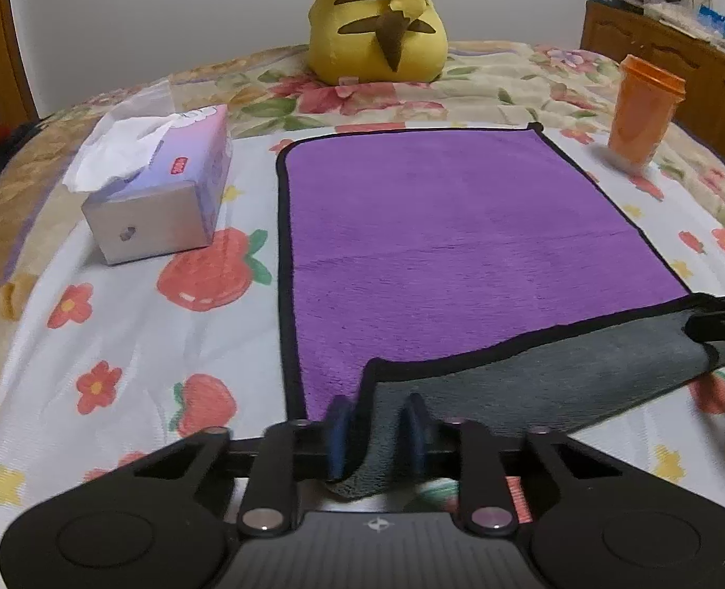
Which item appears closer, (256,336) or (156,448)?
(156,448)

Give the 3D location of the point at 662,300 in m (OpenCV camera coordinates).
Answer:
(0.214, 0.001, 0.217)

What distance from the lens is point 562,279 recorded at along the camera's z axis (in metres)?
0.230

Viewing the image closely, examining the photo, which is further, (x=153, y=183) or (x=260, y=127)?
(x=260, y=127)

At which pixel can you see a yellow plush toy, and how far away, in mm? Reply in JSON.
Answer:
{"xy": [377, 22], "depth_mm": 465}

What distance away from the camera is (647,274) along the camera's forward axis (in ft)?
0.769

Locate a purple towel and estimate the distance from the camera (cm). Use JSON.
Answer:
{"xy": [455, 225], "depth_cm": 26.5}

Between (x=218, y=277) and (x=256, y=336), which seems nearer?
(x=256, y=336)

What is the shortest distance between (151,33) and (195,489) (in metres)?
1.701

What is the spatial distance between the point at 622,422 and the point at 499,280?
0.371ft

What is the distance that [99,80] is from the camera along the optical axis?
1.163 metres

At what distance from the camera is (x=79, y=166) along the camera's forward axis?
0.697 ft

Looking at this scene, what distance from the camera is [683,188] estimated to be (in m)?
0.355

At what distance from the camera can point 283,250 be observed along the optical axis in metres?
0.248

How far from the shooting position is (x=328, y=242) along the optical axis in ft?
0.826

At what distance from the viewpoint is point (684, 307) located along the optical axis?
196 millimetres

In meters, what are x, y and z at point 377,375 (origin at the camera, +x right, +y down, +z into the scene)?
(0.007, 0.037, 0.173)

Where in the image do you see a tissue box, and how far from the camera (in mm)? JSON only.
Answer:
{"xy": [163, 199], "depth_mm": 224}

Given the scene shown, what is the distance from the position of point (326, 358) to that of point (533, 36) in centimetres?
191.2

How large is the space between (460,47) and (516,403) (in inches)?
34.27

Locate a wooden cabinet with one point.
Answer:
[715, 79]
